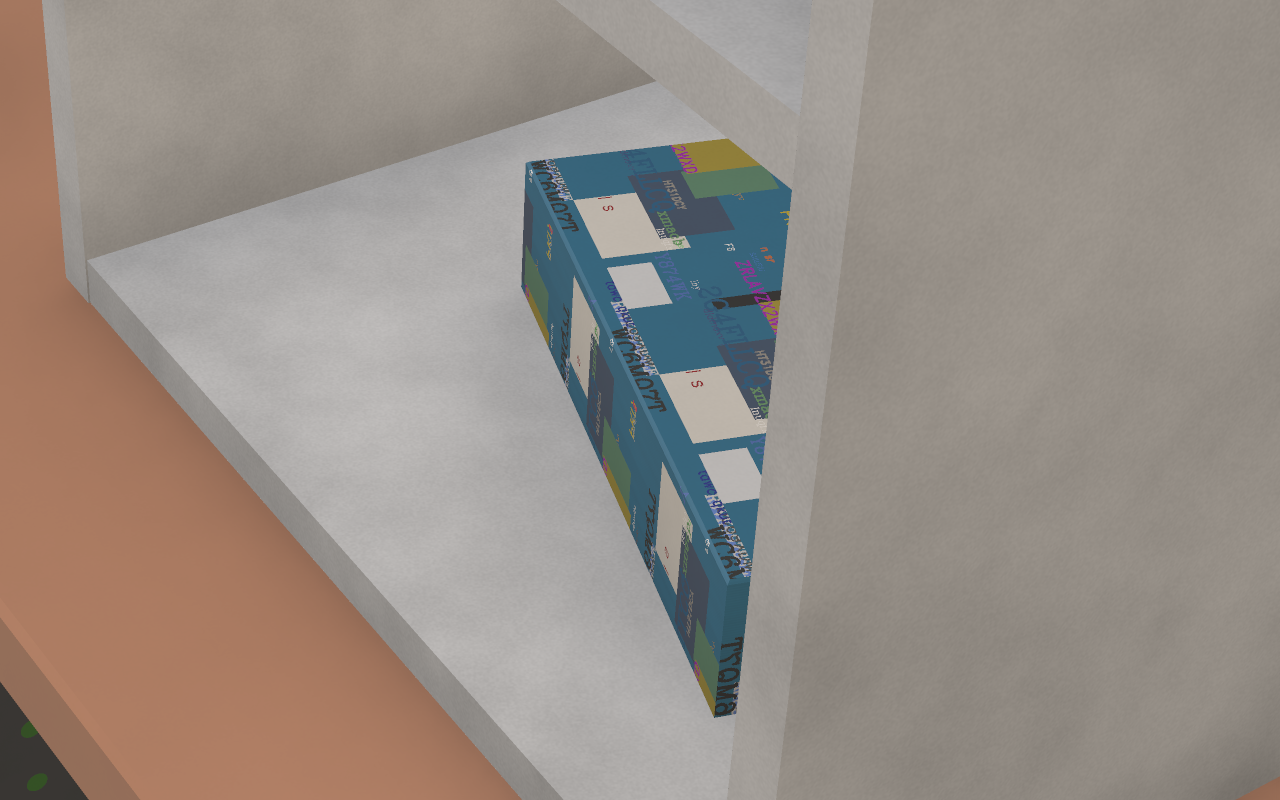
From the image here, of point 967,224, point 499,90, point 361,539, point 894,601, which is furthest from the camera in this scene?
point 499,90

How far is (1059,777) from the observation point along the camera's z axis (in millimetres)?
538

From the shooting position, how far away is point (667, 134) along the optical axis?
757mm

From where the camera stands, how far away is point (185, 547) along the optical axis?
0.637m

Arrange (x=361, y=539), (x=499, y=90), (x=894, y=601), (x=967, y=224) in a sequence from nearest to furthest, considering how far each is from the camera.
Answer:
1. (x=967, y=224)
2. (x=894, y=601)
3. (x=361, y=539)
4. (x=499, y=90)

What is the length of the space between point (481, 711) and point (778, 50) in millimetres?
201

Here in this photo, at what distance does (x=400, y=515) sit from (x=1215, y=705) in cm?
18.5

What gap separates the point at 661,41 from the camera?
43.7cm

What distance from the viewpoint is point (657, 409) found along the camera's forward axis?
1.964 ft

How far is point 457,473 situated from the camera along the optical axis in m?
0.638

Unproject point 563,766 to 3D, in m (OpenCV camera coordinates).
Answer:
(-0.016, 0.075, 0.567)

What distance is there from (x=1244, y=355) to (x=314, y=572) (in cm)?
23.3

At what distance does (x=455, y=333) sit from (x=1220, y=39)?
28.1 centimetres

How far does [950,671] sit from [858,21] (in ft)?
0.481

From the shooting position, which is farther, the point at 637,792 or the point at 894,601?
the point at 637,792

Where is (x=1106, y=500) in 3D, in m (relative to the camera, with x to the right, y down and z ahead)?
(0.083, 0.018, 0.493)

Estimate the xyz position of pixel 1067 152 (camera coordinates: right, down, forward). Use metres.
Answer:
(0.066, -0.038, 0.431)

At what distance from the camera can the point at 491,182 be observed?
734 millimetres

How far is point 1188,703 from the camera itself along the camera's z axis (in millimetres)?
552

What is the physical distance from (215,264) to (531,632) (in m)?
0.155

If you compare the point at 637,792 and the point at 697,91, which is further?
the point at 637,792

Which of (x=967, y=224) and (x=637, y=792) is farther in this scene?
(x=637, y=792)

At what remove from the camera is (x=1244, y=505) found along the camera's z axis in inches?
20.57
